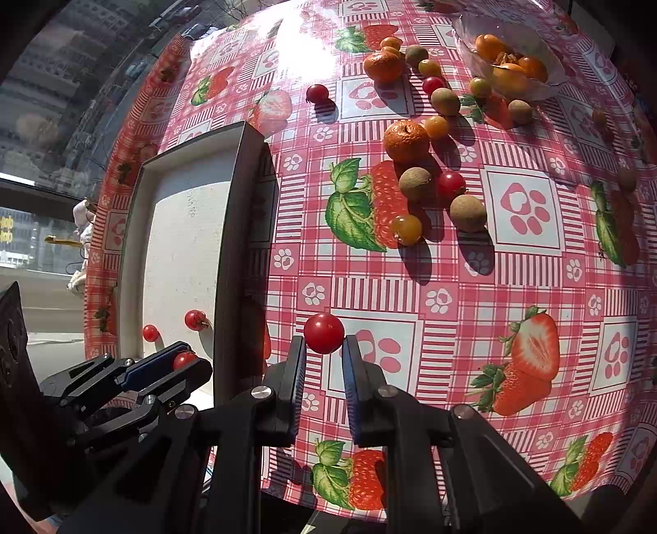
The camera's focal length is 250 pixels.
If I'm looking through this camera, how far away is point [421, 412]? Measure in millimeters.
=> Roughly 66 millimeters
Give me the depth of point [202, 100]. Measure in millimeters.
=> Roughly 291 millimeters
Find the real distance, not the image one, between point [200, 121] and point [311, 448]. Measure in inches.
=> Roughly 17 inches
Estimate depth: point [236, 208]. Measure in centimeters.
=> Roughly 21 centimeters
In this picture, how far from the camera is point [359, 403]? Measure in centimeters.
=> Roughly 7 centimeters
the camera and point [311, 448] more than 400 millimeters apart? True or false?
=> False
